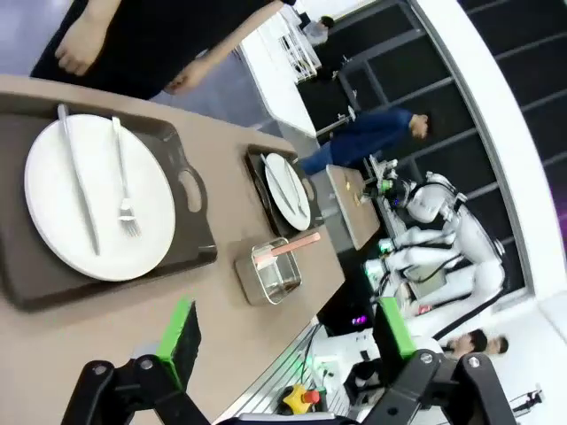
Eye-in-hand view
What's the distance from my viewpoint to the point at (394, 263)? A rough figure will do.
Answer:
2.1m
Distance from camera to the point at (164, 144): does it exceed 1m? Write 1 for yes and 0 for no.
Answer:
0
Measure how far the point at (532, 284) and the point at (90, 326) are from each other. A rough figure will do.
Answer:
4.7m
